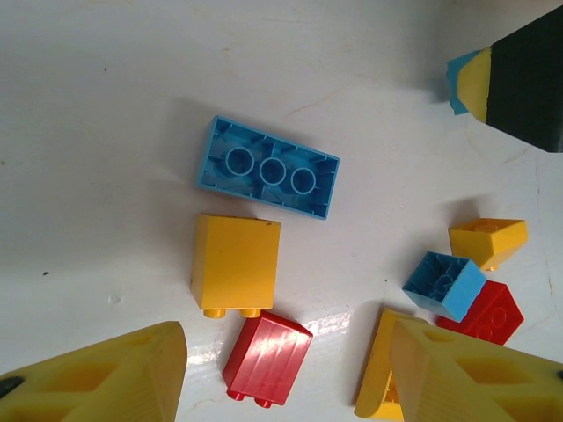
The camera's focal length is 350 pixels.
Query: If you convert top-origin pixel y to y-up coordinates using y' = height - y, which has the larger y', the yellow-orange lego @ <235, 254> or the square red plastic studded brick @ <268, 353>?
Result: the yellow-orange lego
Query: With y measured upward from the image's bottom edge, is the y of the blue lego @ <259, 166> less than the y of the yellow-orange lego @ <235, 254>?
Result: no
